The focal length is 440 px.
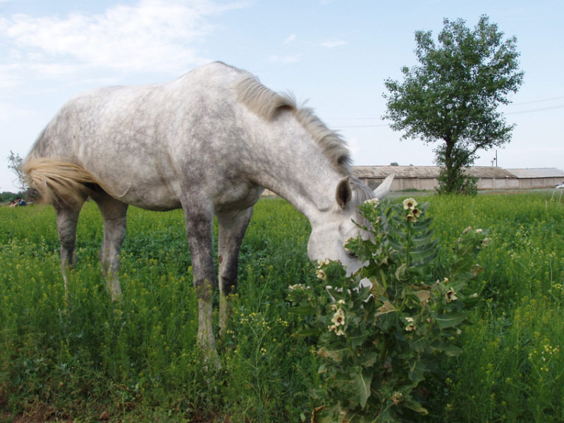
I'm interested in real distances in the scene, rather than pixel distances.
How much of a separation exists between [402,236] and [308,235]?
535 cm

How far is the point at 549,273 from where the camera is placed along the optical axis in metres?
5.09

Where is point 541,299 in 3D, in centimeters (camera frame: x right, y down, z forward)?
(249, 84, 424)

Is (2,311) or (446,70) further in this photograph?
(446,70)

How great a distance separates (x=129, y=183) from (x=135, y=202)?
202 millimetres

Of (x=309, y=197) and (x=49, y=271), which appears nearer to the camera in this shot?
(x=309, y=197)

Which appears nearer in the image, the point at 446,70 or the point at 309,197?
the point at 309,197

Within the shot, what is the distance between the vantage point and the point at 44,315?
146 inches

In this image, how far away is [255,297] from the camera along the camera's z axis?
4.36 metres

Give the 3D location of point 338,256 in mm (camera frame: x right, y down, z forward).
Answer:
(380, 300, 2955)

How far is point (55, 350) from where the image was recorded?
11.6 feet

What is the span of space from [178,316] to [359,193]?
1.83 metres

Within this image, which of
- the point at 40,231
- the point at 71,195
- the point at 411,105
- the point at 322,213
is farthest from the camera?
the point at 411,105

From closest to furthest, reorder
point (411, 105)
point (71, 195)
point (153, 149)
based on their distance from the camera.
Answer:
point (153, 149) < point (71, 195) < point (411, 105)

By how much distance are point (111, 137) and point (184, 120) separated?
39.6 inches

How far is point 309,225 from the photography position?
8.21 metres

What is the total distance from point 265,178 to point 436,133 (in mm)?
28268

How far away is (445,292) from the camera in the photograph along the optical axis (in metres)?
1.73

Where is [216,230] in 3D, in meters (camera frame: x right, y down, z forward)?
(-1.24, 0.36, 8.30)

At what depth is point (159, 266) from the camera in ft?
18.9

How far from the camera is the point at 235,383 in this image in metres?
2.90

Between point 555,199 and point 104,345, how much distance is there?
1397 centimetres

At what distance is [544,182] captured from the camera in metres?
58.8
